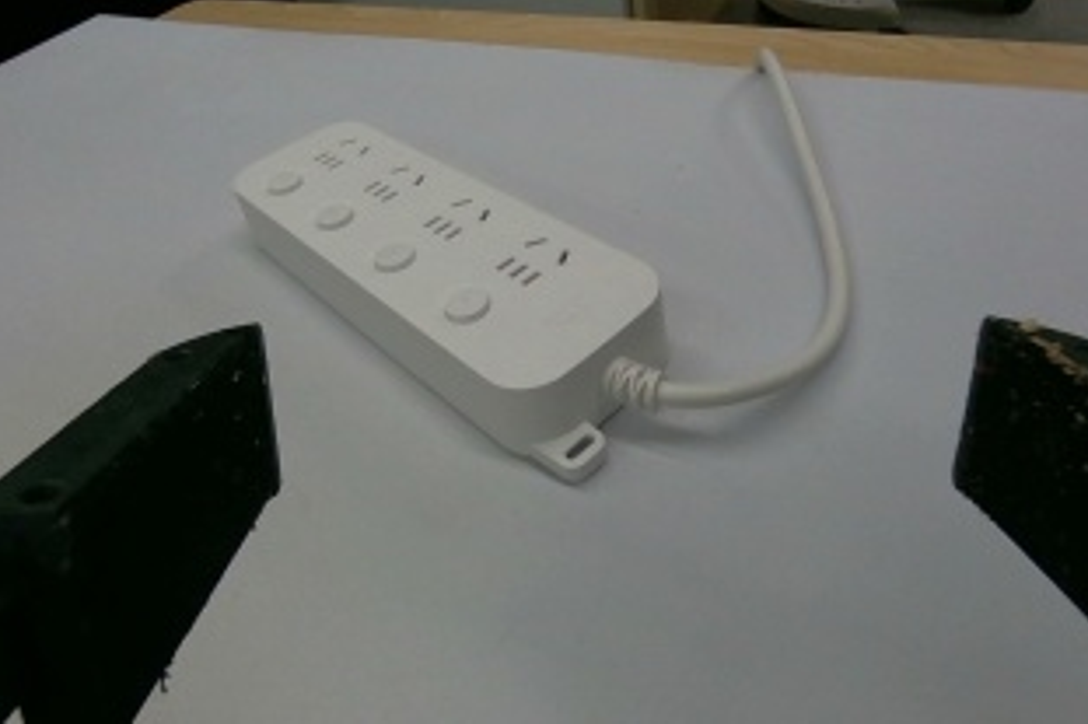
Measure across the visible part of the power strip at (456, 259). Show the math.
Real span: about 7.6 cm
Opposite edges: (395, 360), (497, 192)
Span in the image = sqrt((497 - 395)^2 + (360 - 192)^2) = 197 px
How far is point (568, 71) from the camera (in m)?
0.438
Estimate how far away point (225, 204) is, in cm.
38.4
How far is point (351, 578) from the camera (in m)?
0.213
